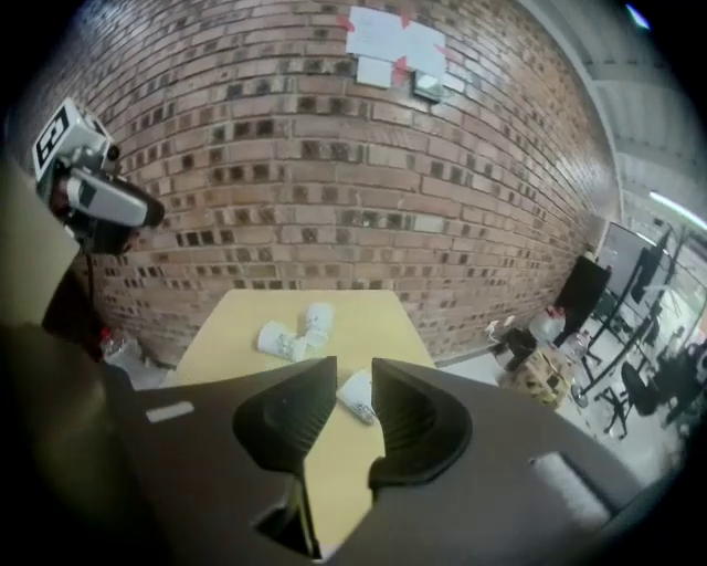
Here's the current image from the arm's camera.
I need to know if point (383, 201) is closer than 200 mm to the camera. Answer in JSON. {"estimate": false}
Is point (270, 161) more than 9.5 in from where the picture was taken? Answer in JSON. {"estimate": true}
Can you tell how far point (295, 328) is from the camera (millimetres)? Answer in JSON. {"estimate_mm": 424}
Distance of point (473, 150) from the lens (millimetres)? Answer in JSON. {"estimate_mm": 408}
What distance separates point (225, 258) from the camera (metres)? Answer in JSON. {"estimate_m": 0.473}
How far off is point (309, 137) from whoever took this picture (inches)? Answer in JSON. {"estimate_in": 13.8}
